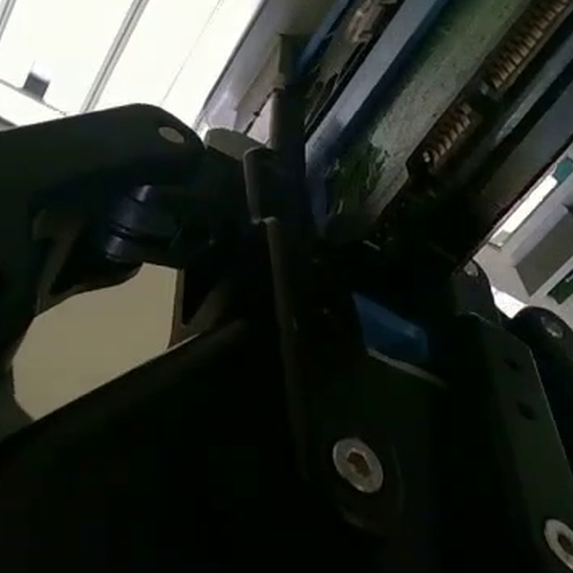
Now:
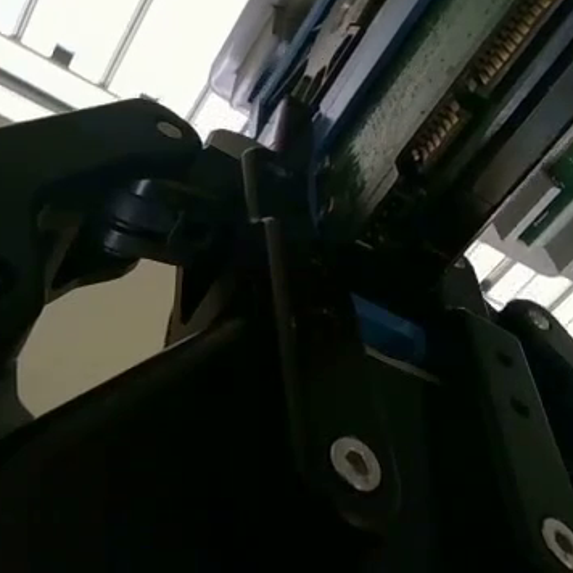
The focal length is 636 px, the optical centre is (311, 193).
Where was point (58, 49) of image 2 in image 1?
[31, 77]
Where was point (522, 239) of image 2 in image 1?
[552, 295]
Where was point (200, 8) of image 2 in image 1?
[192, 37]
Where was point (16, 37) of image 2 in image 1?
out of view
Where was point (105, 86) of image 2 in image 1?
hidden
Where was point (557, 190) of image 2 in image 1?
out of view
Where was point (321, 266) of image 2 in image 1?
on the gripper
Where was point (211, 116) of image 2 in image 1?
hidden
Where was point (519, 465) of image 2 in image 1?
on the gripper
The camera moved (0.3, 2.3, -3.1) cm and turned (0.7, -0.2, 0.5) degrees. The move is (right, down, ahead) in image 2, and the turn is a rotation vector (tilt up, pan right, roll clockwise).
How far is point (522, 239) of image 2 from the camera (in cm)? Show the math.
Match in image 1: (552, 295)
Lens distortion: small
With the camera's turn undone = (552, 295) rotated by (-0.7, 0.2, -0.5) degrees = (556, 301)
Disparity in y = 301 - 239 = 62 px
Pixels from centre = 301 - 193 = 108 px
Depth = (focal length * move down - pixels from centre * move ahead) / disparity = (636 * 2.3 - 108 * (-3.1)) / 62 = (1462.8 - (-334.8)) / 62 = 1797.6 / 62 = 29.0 cm
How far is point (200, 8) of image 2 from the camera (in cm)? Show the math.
Match in image 1: (192, 37)
Lens distortion: small
With the camera's turn undone = (192, 37) rotated by (-0.7, 0.2, -0.5) degrees = (193, 46)
Disparity in y = 46 - 8 = 38 px
Pixels from centre = 46 - 193 = -147 px
Depth = (focal length * move down - pixels from centre * move ahead) / disparity = (636 * 2.3 - (-147) * (-3.1)) / 38 = (1462.8 - 455.7) / 38 = 1007.1 / 38 = 26.5 cm
